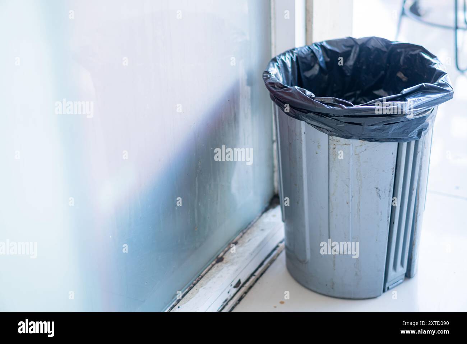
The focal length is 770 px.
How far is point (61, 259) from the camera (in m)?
0.97
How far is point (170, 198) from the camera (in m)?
1.12
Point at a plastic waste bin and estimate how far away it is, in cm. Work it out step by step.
Pixel: (354, 158)
Opposite edges: (347, 297), (360, 39)
Span in the image = sqrt((360 - 347)^2 + (297 - 39)^2) = 258 px
Physical span ≈ 38.5 cm
Distance from the camera = focal length * physical span / span in the image = 770 * 38.5 / 258 = 114.9 cm
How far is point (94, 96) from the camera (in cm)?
96.6
